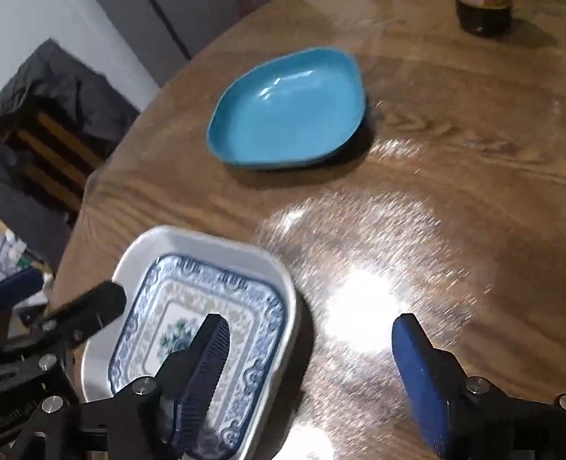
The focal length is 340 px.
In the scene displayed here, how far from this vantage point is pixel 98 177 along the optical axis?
0.357 meters

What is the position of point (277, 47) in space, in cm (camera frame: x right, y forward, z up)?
(-1.1, 35.0, 21.1)

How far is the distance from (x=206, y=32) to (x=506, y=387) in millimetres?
1394

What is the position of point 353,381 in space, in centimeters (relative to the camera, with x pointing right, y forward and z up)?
(3.7, 16.5, -8.1)

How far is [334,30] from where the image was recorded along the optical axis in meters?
0.332

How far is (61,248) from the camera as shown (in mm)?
742

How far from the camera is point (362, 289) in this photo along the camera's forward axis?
7.38 inches

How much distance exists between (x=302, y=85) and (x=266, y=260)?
178mm

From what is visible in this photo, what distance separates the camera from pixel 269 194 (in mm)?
245

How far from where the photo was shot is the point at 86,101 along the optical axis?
0.734m

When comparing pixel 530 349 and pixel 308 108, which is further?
pixel 308 108

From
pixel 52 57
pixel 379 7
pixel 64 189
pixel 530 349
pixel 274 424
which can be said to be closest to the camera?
pixel 530 349

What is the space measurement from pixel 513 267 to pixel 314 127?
0.179 meters

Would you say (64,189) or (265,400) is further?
(64,189)

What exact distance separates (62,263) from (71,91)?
2.070ft

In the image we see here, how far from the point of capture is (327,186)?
0.755 ft

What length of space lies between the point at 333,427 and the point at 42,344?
5.72 inches

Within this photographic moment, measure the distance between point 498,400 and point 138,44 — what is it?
73.31 inches

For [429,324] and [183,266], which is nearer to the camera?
[429,324]

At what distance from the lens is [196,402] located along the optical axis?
8.3 centimetres

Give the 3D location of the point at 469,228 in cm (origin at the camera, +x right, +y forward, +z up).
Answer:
(11.2, 17.9, 0.1)

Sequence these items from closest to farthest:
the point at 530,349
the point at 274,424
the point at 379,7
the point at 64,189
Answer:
1. the point at 530,349
2. the point at 274,424
3. the point at 379,7
4. the point at 64,189

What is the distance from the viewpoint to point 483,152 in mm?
198
